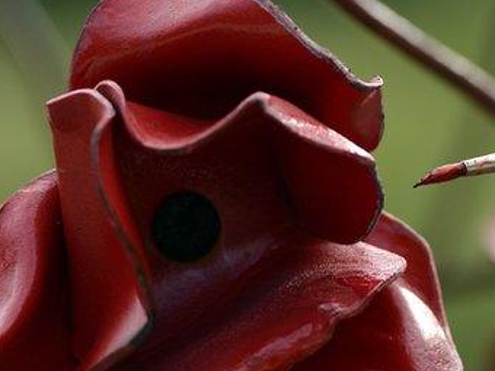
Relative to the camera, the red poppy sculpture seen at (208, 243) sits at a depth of 611 millimetres.
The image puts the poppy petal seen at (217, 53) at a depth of 602 millimetres.
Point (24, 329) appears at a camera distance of 583 millimetres.
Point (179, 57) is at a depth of 603 millimetres.
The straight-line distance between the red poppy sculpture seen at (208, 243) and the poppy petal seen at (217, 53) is 50 millimetres.
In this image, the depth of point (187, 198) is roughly 611 millimetres.
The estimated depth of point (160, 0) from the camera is 609 millimetres.
